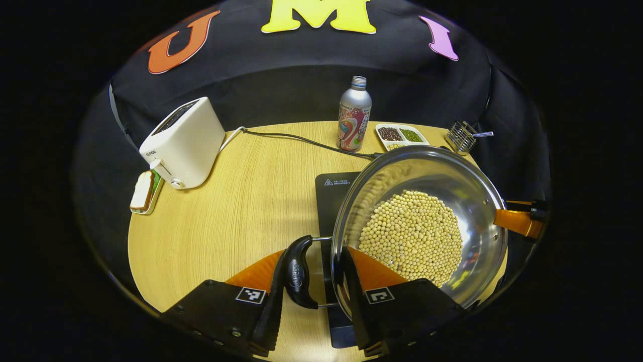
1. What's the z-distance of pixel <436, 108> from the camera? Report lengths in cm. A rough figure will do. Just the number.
45
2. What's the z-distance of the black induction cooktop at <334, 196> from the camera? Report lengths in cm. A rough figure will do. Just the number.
24
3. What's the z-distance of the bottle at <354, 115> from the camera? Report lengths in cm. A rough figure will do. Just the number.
26
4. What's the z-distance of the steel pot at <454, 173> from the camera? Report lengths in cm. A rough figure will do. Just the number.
17
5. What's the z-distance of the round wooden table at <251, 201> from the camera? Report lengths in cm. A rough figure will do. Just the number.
28
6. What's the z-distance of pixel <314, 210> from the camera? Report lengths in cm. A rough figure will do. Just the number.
27
